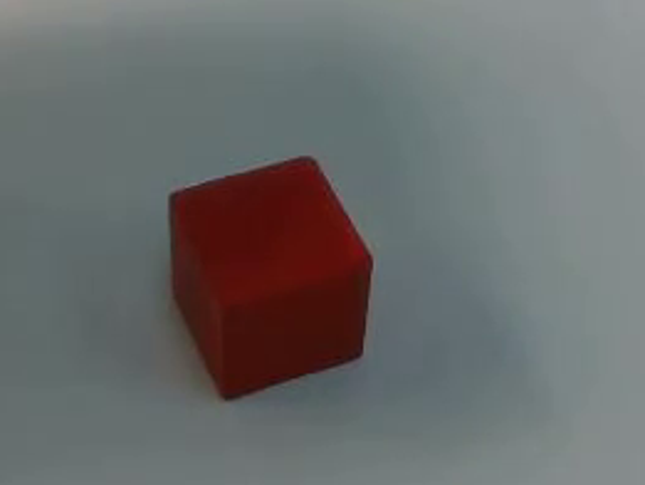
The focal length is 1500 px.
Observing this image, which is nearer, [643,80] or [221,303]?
[221,303]

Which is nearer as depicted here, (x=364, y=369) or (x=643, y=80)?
(x=364, y=369)

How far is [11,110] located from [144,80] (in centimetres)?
5.2

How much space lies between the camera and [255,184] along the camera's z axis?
473mm

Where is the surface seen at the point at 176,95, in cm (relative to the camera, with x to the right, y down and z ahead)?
(-5.5, -5.6, 57.1)

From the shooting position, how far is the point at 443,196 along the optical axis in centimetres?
54.1

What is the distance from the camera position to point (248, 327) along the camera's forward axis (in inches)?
17.79

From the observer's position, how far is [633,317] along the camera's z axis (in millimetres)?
507

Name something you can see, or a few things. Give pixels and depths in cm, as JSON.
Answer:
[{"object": "cube", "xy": [265, 270], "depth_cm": 44.9}]

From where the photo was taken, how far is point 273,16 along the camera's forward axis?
0.603m

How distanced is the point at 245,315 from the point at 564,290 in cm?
12.3

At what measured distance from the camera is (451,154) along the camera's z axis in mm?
555

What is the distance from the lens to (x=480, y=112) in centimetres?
57.1

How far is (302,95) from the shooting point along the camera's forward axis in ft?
1.880

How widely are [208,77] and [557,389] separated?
185mm

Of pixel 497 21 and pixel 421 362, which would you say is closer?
pixel 421 362

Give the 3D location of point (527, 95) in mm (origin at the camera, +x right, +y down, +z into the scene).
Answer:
(77, -55, 578)

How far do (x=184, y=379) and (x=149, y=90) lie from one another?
0.454 ft
